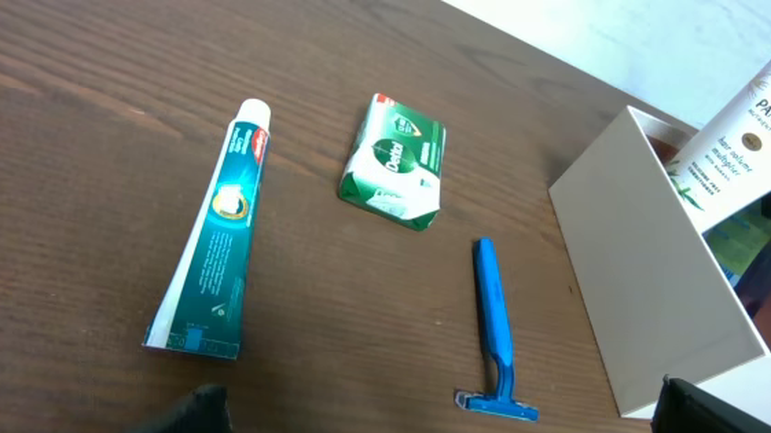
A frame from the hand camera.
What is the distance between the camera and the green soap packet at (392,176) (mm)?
It's 255 millimetres away.
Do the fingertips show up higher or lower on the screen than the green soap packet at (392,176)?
The fingertips are lower in the image.
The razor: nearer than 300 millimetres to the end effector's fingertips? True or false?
True
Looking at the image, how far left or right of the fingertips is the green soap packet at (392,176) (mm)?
Around 23 millimetres to the left.
